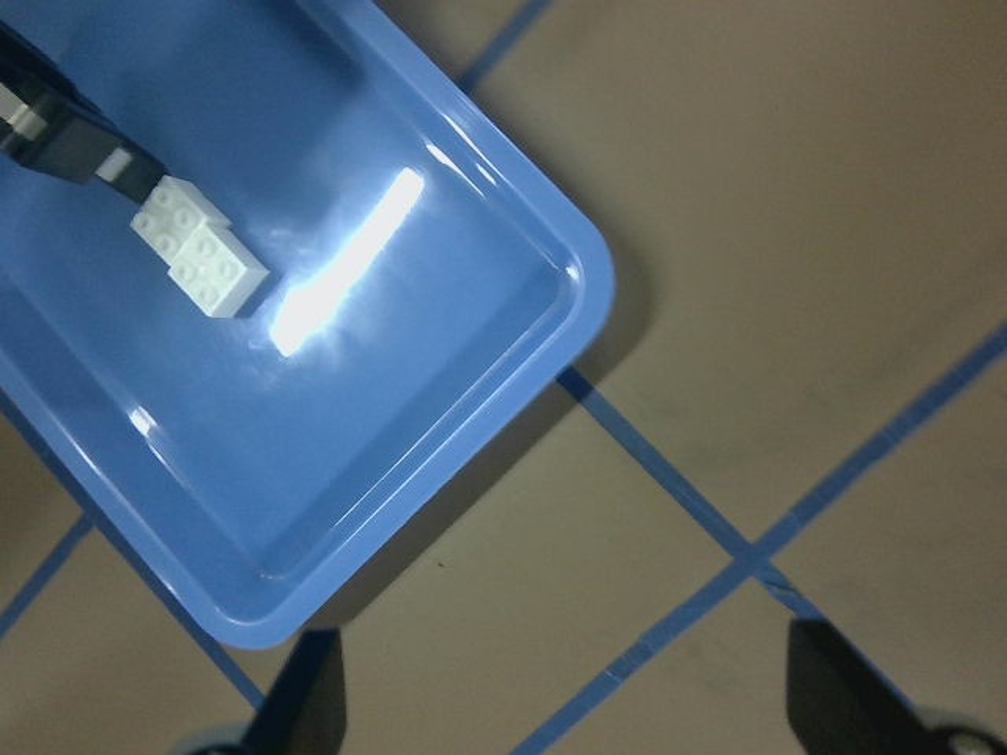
A grasp on the block at (217, 274) requires a jaw opening of about 3.9 centimeters.
In this image, the depth of the block at (217, 274) is roughly 35.0 centimeters.
